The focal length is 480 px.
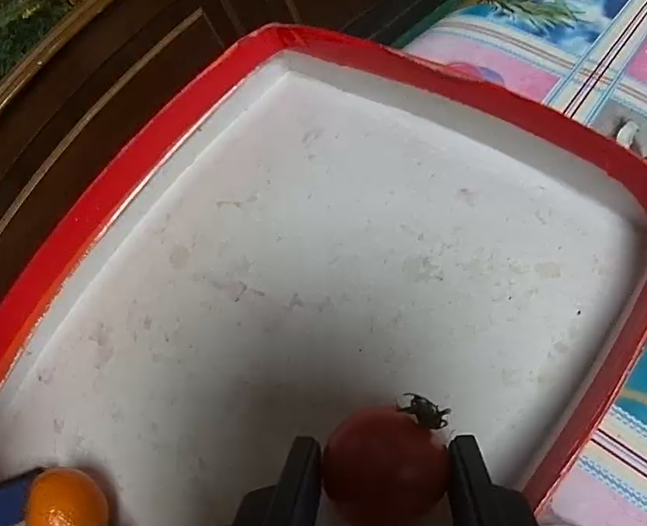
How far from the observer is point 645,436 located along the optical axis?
113 mm

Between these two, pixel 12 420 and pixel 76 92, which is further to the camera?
pixel 76 92

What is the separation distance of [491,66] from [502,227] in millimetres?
96

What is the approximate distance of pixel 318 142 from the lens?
0.667 feet

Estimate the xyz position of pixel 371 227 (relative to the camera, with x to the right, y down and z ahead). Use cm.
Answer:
(1.7, -1.3, 17.4)

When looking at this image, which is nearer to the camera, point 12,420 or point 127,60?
point 12,420

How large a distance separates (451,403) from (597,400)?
45 millimetres

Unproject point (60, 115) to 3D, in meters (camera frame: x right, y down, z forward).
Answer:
(-0.450, -0.264, 0.704)

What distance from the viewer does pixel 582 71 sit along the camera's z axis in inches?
7.47

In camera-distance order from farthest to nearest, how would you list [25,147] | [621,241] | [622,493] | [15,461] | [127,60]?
[127,60] > [25,147] > [15,461] > [621,241] > [622,493]

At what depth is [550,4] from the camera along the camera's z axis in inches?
8.53

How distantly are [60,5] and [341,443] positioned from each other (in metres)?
0.863

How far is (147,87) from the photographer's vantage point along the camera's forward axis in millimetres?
814

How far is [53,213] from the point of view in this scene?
0.767 metres

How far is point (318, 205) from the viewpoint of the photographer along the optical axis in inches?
7.32

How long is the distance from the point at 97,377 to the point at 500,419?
0.514ft

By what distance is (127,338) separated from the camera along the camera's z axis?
0.184 metres

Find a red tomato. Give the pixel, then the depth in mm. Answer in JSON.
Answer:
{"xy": [387, 477], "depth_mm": 97}
